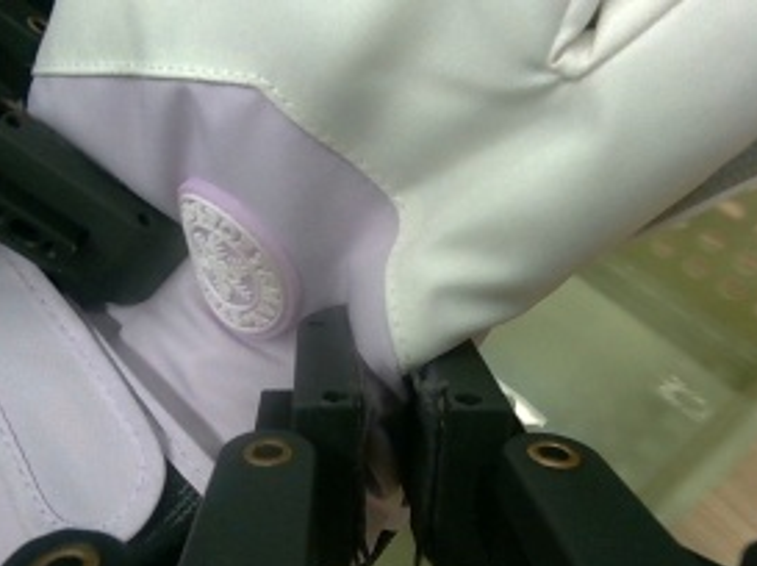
**What's the depth of the round embossed badge @ (245, 270) in this frame? Use a full sentence.**
The round embossed badge @ (245, 270) appears at a camera distance of 9.7 centimeters.

**The length of the round embossed badge @ (245, 270) is what? Use a full sentence.**
The physical length of the round embossed badge @ (245, 270) comes to roughly 2.7 centimeters.

